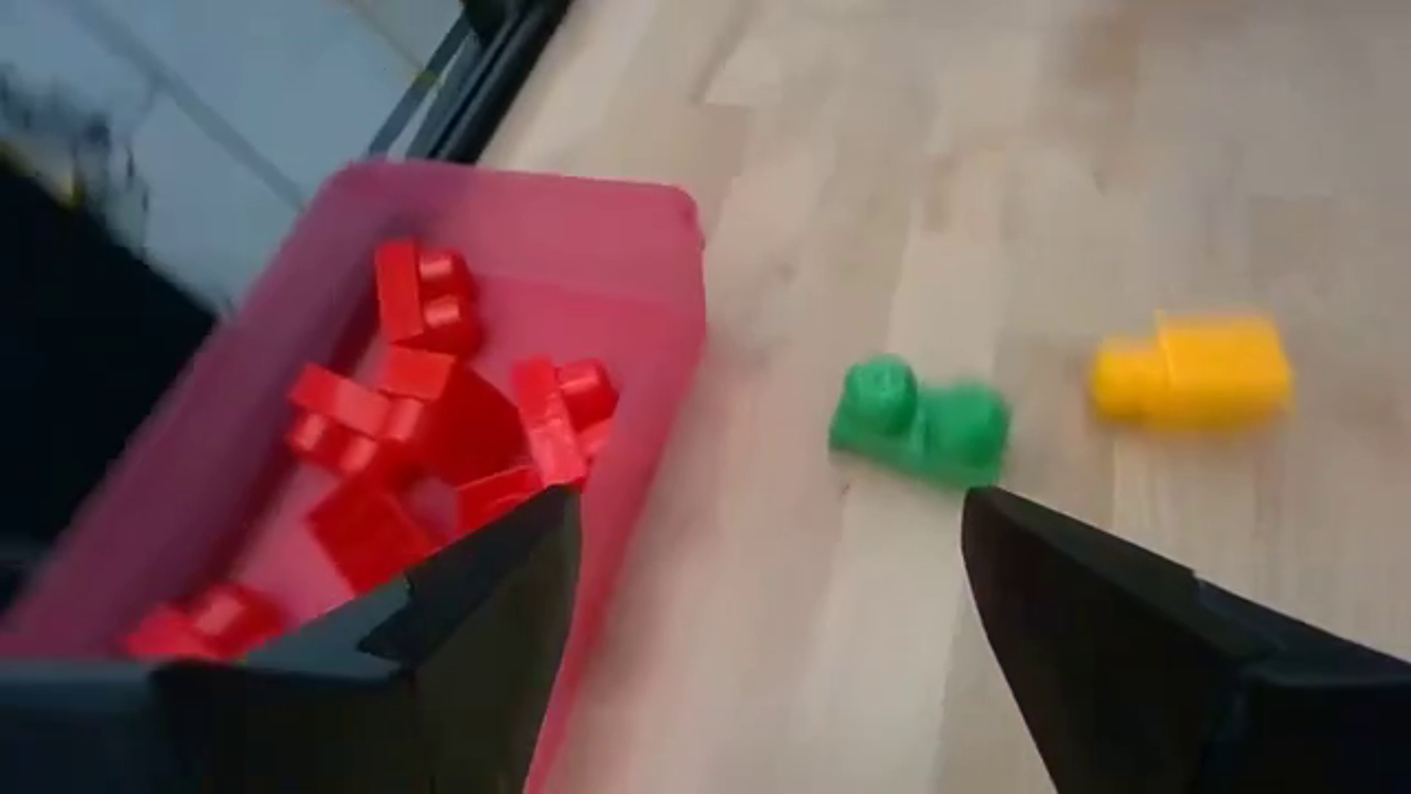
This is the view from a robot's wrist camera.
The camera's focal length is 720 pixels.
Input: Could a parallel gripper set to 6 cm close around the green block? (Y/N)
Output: Y
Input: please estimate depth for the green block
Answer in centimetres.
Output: approx. 25.6 cm
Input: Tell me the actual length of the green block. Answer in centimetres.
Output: approx. 6.0 cm
